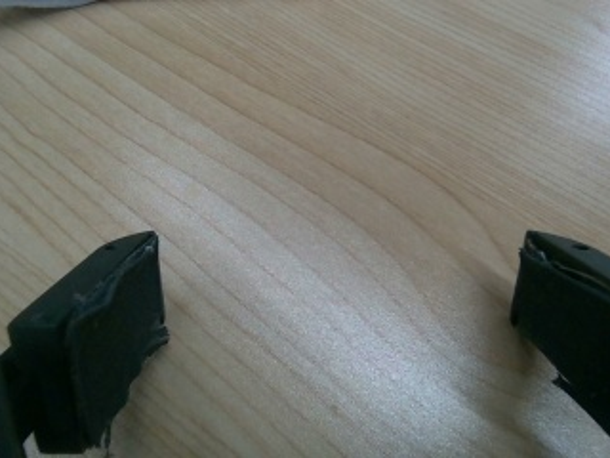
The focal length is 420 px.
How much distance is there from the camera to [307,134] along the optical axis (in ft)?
0.419

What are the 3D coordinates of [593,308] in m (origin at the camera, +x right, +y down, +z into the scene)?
(0.047, 0.013, 0.067)

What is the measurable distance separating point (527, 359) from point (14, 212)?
0.140 m

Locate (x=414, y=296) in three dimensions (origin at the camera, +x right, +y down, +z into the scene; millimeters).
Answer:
(27, 17, 104)

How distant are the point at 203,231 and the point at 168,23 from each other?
8.9 centimetres

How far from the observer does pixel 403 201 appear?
0.117 metres

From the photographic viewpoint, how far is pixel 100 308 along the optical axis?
6.4 cm

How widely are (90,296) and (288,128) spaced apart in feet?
0.270

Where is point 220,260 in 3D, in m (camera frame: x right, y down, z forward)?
(-0.022, 0.008, 0.109)

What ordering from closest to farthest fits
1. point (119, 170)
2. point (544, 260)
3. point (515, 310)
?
point (544, 260) < point (515, 310) < point (119, 170)

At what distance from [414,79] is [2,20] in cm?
15.3

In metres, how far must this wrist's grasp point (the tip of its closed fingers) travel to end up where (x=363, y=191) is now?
0.020

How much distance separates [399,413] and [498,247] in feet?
0.166

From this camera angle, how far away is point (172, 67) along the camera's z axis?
5.57 inches

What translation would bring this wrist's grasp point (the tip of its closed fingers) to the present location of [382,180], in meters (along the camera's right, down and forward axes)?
(0.015, -0.020, 0.008)

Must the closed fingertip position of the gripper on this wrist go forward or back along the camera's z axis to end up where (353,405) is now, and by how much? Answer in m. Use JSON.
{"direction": "back", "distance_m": 0.020}

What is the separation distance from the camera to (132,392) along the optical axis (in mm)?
94

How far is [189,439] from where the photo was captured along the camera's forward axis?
3.53 inches

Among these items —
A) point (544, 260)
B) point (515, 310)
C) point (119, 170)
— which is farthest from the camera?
point (119, 170)

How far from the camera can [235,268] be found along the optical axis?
0.108 m

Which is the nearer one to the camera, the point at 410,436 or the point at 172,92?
the point at 410,436

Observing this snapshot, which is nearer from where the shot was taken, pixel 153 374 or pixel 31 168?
pixel 153 374

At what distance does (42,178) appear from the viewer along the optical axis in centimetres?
12.1

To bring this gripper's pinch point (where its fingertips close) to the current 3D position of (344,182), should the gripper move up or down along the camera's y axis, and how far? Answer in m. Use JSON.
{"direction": "up", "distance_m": 0.020}

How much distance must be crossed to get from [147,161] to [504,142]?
108 mm

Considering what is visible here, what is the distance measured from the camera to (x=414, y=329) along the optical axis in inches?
3.96

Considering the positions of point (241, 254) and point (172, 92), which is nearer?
point (241, 254)
